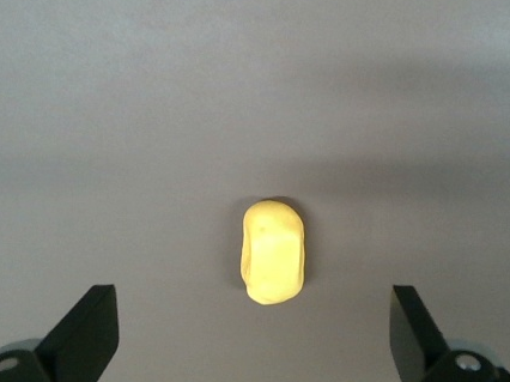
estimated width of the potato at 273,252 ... 0.054 m
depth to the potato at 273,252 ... 0.380 m
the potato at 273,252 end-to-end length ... 0.090 m
